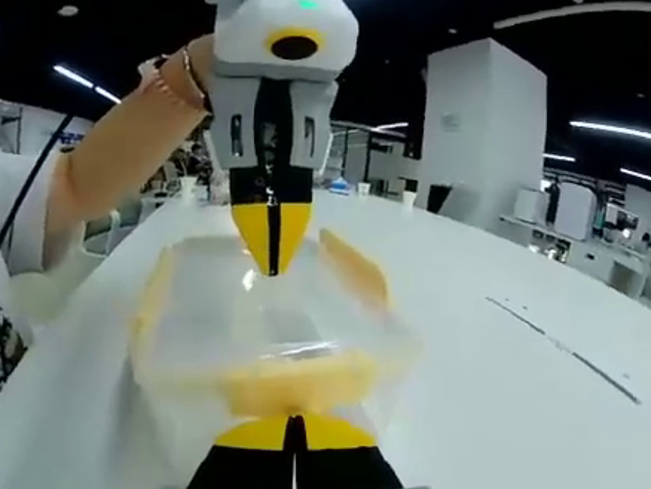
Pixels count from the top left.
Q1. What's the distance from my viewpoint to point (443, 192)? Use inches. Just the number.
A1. 111.2

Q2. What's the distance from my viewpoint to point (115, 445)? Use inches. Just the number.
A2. 4.8

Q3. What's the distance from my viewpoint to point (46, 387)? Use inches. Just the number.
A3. 5.6

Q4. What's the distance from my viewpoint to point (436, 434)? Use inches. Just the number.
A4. 6.8

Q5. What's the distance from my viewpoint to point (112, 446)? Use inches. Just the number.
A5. 4.7

